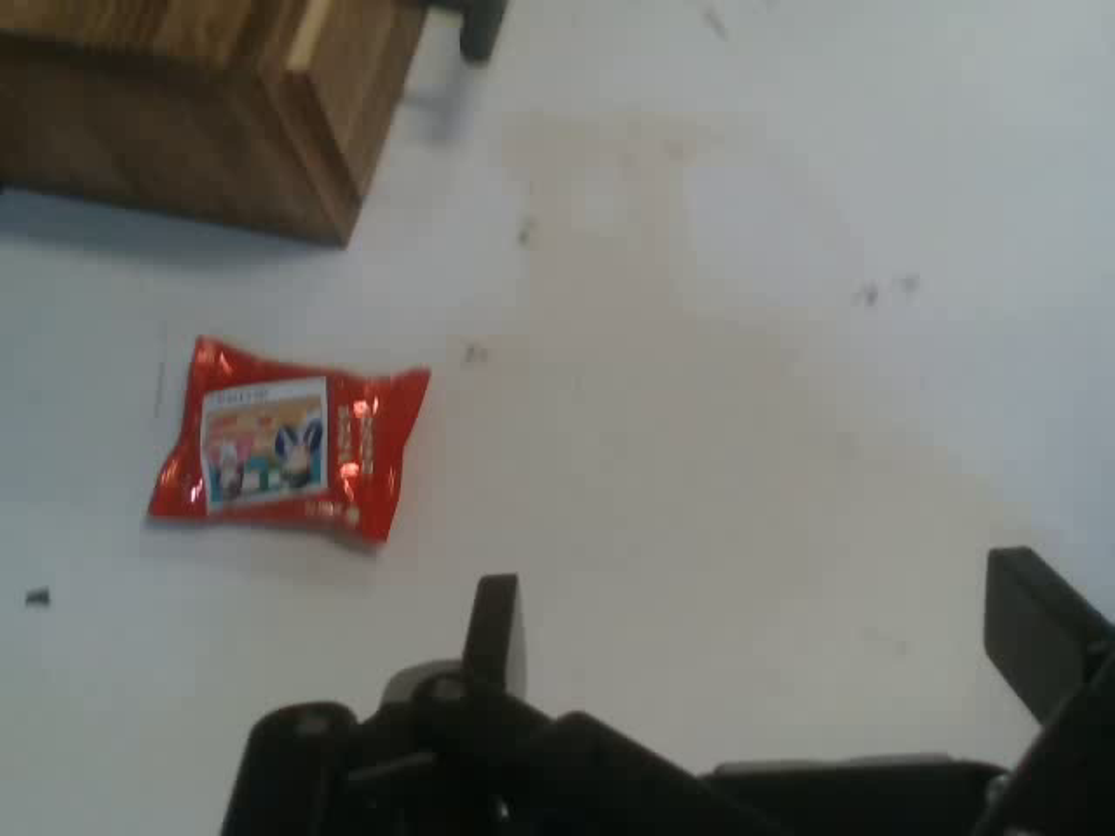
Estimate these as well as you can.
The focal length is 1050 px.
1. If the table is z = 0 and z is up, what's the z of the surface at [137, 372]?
0 millimeters.
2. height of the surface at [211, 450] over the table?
15 millimeters.
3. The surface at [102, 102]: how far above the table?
94 millimeters.
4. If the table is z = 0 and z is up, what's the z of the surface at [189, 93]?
106 millimeters.
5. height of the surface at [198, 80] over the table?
116 millimeters.
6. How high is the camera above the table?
471 millimeters.
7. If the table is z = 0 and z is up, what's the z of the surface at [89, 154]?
51 millimeters.
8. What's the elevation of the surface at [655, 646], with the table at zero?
0 millimeters.
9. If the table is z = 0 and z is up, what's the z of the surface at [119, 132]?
72 millimeters.
